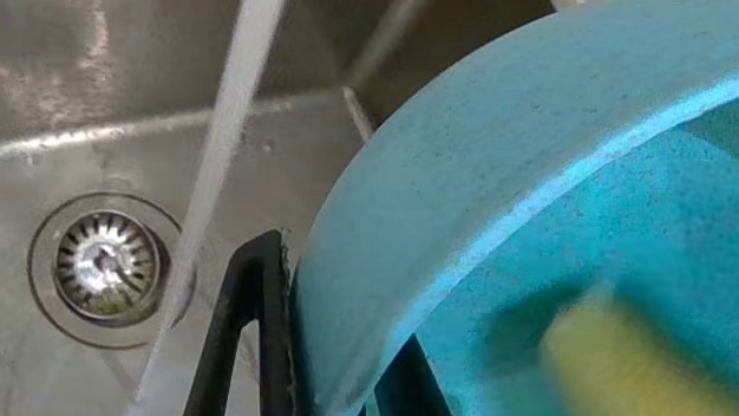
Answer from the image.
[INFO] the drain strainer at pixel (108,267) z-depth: 0.506 m
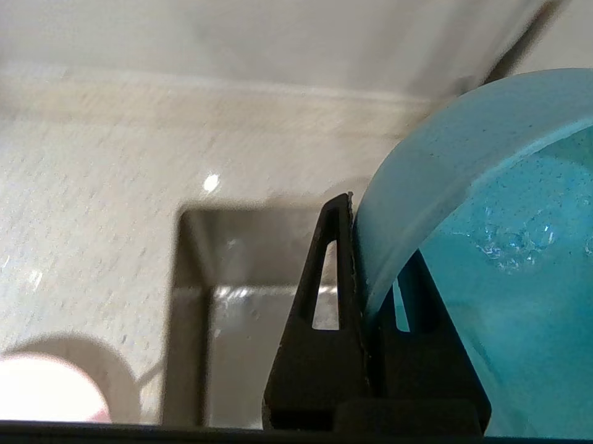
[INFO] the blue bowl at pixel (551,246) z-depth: 0.148 m
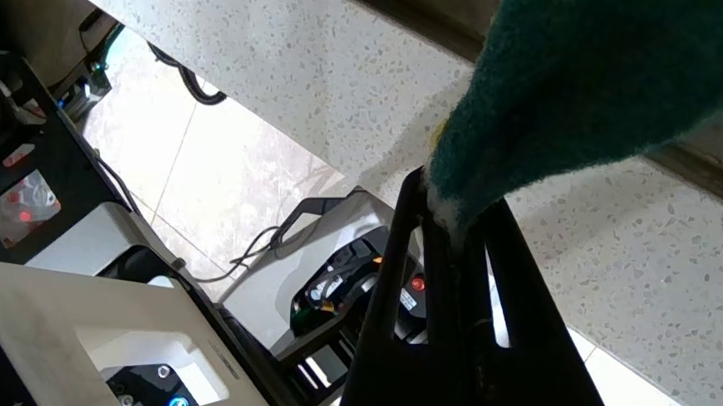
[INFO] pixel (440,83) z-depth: 0.315 m
